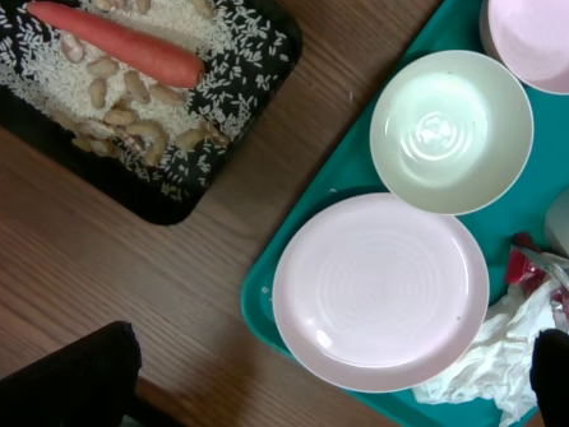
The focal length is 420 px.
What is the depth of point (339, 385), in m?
0.373
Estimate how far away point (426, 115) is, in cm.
33.3
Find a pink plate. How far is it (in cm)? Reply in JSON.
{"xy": [380, 289], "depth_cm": 37.3}
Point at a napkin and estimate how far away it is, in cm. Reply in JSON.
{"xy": [489, 357], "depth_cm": 36.8}
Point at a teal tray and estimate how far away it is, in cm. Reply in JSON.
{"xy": [269, 272], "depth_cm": 36.3}
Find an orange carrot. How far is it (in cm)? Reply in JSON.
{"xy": [119, 42], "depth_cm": 30.2}
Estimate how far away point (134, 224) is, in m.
0.357
